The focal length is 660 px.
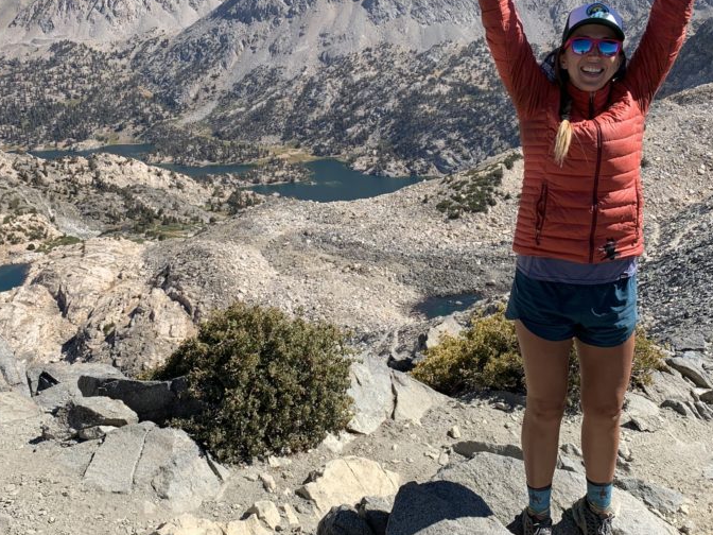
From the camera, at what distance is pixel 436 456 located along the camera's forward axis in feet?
26.4

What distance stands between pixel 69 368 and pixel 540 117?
38.2 feet

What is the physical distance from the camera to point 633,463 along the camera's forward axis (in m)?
7.27

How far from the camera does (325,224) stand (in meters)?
43.3

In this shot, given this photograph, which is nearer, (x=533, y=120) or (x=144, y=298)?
(x=533, y=120)

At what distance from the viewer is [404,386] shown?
9.24 meters

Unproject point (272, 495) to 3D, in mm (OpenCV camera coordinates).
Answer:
(-860, 2345, 7123)

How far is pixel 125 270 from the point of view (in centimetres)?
3939

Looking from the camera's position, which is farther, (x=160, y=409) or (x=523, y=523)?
(x=160, y=409)

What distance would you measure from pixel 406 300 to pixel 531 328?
32351 millimetres

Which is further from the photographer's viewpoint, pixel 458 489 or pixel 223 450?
pixel 223 450

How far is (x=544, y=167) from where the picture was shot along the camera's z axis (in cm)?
402

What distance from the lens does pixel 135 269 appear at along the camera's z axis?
39.4 m

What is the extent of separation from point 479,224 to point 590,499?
128 ft

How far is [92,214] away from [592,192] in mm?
80511

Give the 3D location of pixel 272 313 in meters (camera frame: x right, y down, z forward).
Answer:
(-1.05, 0.57, 8.50)

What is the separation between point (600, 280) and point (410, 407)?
527 centimetres

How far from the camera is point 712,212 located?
31.1 m

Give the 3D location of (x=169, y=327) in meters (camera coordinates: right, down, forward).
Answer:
(-8.29, 2.62, 30.34)

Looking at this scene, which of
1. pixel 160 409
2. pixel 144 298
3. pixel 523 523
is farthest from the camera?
pixel 144 298

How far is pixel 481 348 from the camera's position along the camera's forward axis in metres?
10.1

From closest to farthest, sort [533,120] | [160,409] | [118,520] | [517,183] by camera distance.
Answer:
[533,120]
[118,520]
[160,409]
[517,183]

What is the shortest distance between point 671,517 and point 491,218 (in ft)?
127
